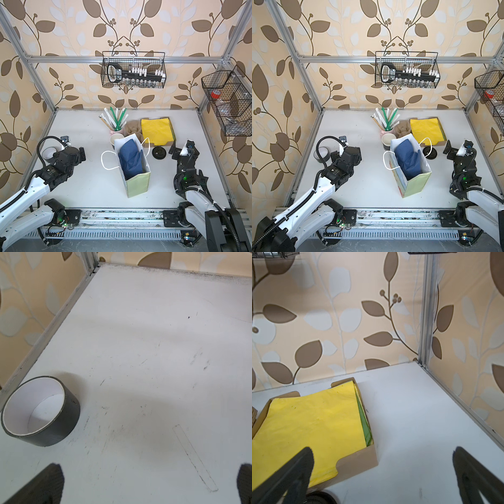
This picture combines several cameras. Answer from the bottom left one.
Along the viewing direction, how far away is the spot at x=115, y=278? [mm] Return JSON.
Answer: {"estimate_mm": 474}
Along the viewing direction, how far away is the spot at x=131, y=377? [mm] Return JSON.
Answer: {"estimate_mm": 319}
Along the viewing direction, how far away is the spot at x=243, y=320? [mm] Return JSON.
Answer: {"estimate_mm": 338}
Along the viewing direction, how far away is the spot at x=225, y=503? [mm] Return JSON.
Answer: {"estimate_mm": 208}
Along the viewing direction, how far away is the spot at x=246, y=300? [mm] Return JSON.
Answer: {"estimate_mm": 362}
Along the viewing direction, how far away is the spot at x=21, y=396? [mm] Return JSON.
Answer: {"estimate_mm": 293}
